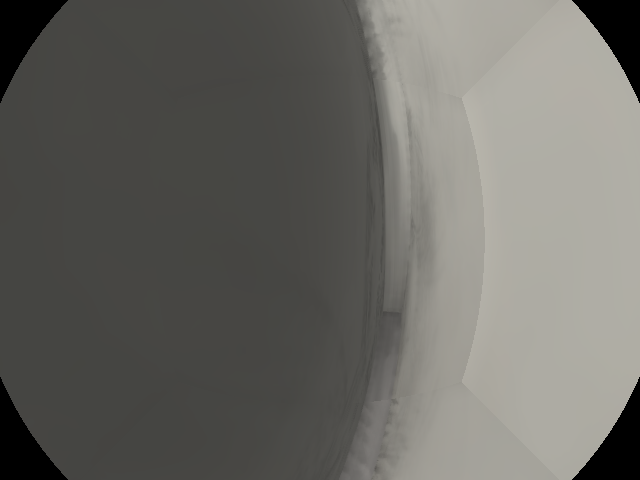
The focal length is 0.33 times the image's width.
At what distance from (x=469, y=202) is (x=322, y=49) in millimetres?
259

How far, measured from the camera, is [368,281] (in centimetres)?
56.0

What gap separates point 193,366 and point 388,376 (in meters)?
1.41

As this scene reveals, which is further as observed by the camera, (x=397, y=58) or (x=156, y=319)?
(x=397, y=58)

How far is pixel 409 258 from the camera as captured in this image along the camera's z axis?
121.7 centimetres

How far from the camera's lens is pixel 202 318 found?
0.07m

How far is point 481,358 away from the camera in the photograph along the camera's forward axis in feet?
0.40

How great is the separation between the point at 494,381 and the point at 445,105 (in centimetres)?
34.1

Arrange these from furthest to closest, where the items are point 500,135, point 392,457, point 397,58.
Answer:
point 397,58 > point 392,457 > point 500,135

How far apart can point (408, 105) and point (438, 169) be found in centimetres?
65.4

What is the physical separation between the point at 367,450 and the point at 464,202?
1254 mm

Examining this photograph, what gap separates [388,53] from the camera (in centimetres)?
79.5

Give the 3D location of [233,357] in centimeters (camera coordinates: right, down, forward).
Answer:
(-4.4, 6.0, 8.9)

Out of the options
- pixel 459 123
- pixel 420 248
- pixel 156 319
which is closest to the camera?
pixel 156 319

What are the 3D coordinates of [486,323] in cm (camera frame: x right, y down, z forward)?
(14.1, 7.1, 12.8)

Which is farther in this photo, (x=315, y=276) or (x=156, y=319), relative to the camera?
(x=315, y=276)

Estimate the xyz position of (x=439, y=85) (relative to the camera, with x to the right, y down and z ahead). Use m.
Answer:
(0.191, -0.246, 0.232)

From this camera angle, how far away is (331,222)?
23.2 cm

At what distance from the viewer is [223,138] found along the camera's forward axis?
8.1 centimetres

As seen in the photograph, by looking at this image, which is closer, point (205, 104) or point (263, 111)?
point (205, 104)

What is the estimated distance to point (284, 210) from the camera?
0.14m

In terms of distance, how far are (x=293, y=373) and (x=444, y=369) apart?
0.21m

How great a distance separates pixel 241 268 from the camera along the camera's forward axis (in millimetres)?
99
